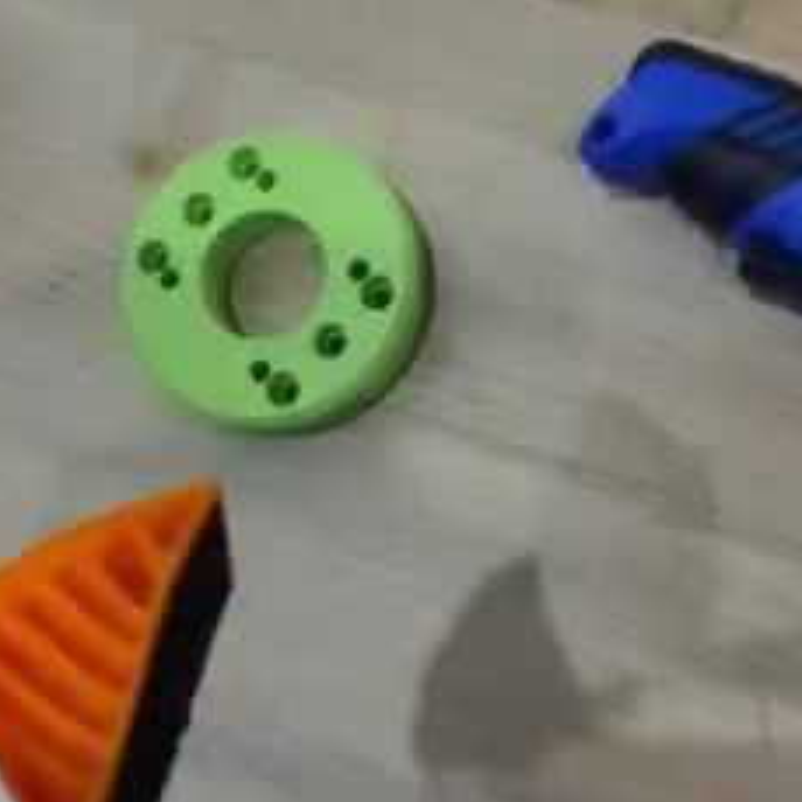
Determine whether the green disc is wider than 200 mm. No
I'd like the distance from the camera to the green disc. The depth at the green disc is 370 mm.
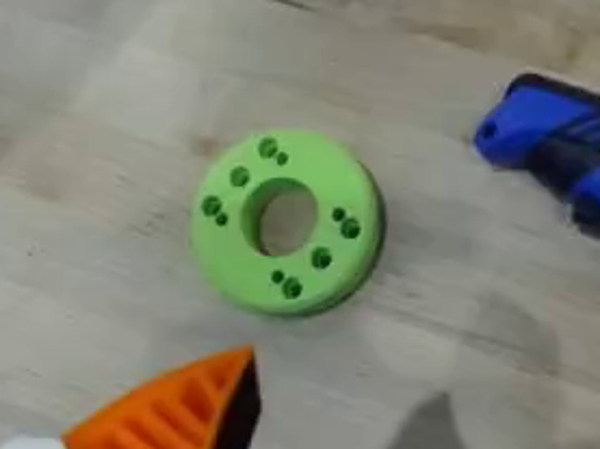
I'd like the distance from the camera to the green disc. The depth at the green disc is 369 mm.
